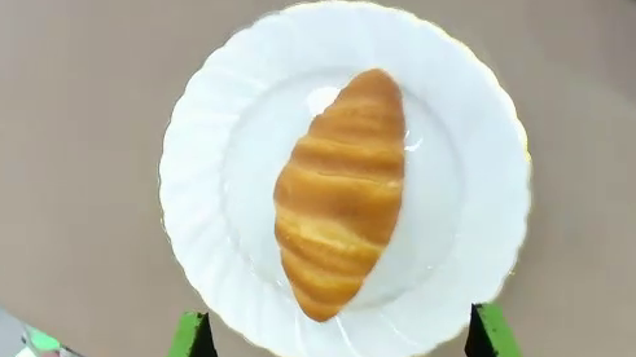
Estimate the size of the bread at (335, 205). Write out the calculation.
Physical size ≈ 12.4 cm
Endpoints: (292, 286), (398, 89)
Size in pixels = √((398 - 292)² + (286 - 89)²) = 224 px
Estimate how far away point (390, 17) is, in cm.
24.3
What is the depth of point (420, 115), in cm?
25.8
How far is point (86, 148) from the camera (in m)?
0.30
